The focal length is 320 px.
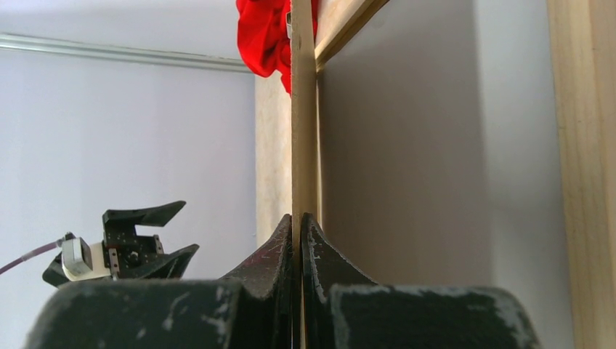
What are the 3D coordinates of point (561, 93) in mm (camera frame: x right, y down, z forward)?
(116, -38, 142)

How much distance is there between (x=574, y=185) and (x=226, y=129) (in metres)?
0.898

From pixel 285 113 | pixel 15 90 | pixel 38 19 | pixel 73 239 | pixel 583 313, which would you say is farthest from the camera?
pixel 15 90

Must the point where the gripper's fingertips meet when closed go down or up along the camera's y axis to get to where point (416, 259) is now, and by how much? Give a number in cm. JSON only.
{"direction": "down", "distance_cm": 4.3}

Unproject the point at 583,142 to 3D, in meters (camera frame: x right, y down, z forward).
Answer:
(0.119, -0.015, 0.134)

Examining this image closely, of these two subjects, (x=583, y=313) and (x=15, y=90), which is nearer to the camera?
(x=583, y=313)

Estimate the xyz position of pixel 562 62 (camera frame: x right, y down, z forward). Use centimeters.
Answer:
(11.6, -5.2, 14.1)

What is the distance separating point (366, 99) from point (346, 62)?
2.60 inches

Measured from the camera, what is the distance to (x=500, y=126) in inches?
6.77

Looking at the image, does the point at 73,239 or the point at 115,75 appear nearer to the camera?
the point at 73,239

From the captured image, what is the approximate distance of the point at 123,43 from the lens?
81.5 cm

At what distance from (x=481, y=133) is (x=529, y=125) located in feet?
0.097

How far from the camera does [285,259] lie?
94mm

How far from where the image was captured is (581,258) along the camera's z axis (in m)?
0.134

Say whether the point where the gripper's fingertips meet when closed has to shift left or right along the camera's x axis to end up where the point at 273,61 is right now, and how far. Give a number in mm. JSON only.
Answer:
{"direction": "left", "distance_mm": 47}

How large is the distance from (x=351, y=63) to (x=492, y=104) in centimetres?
19.0

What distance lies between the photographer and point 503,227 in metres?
0.170

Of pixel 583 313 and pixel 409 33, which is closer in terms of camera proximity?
pixel 583 313

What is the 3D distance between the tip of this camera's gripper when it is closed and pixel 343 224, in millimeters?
221

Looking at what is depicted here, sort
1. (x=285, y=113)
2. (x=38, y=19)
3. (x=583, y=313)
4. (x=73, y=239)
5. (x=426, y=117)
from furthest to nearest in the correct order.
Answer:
(x=38, y=19) > (x=285, y=113) > (x=73, y=239) > (x=426, y=117) > (x=583, y=313)

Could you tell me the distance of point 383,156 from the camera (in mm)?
284

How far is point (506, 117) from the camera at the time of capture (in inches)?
6.62

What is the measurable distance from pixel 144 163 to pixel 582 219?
934 millimetres

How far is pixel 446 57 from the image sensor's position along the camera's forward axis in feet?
0.685

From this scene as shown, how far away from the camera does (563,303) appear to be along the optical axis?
14.2cm

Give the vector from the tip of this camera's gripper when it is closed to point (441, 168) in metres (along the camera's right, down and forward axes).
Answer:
(0.096, -0.026, 0.067)

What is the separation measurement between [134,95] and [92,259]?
55.0 cm
